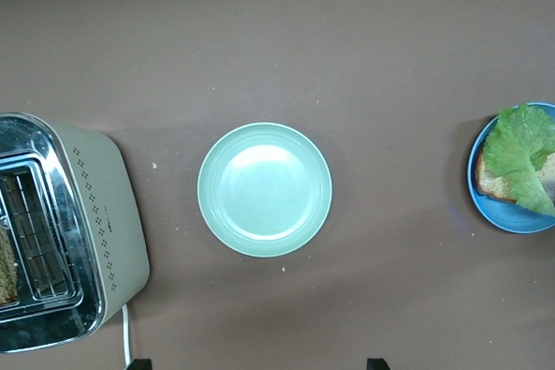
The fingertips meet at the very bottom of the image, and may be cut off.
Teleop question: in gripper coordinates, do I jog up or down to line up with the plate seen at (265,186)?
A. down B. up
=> B
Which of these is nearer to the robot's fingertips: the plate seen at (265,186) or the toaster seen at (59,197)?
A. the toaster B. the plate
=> A
